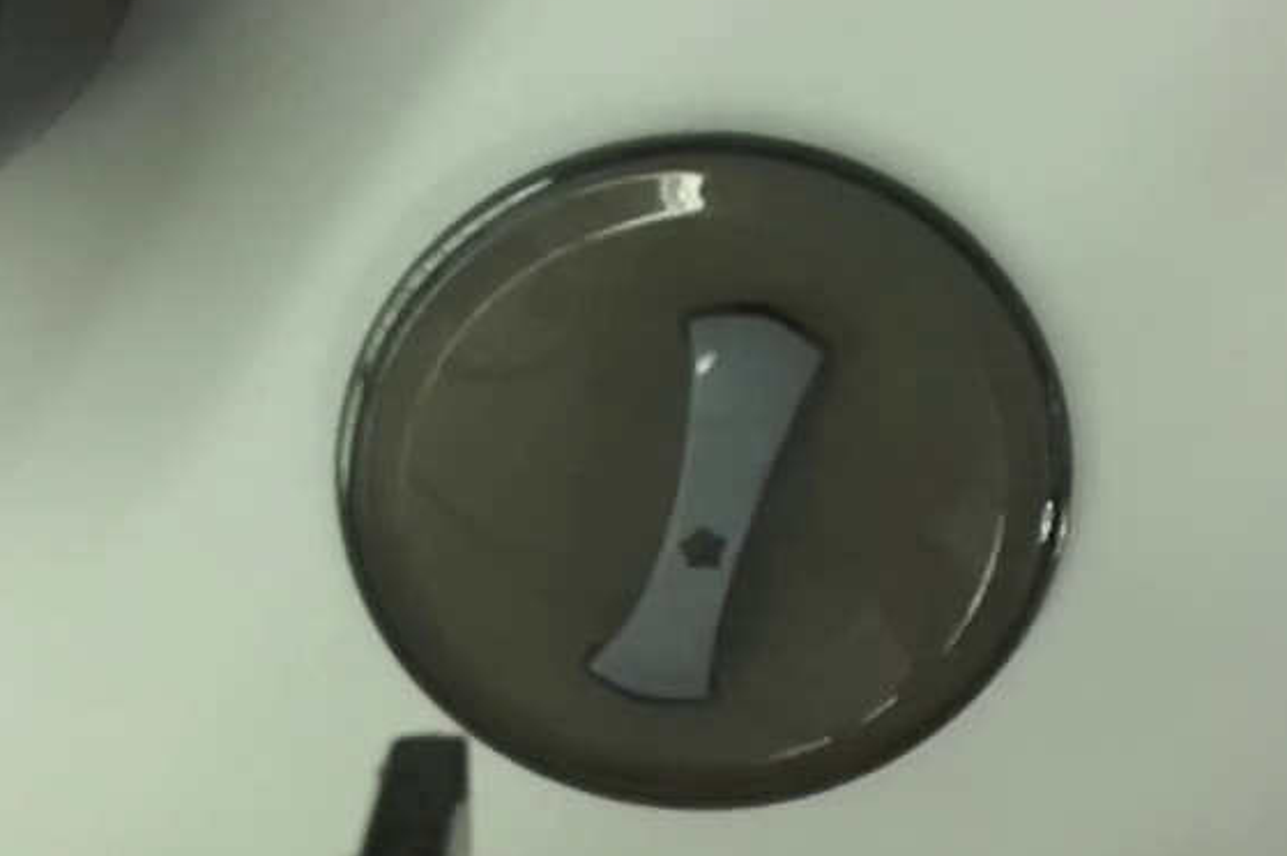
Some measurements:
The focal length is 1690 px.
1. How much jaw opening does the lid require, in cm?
11.1 centimetres
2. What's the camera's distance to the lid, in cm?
25.8 centimetres
